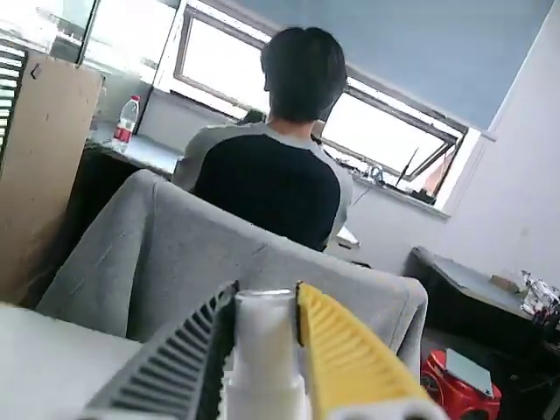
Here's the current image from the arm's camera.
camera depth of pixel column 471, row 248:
7.2 feet
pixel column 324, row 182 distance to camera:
2.5 feet
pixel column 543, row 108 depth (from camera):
6.8 feet
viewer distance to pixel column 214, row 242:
1.7 feet
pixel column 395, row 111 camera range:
7.0 feet
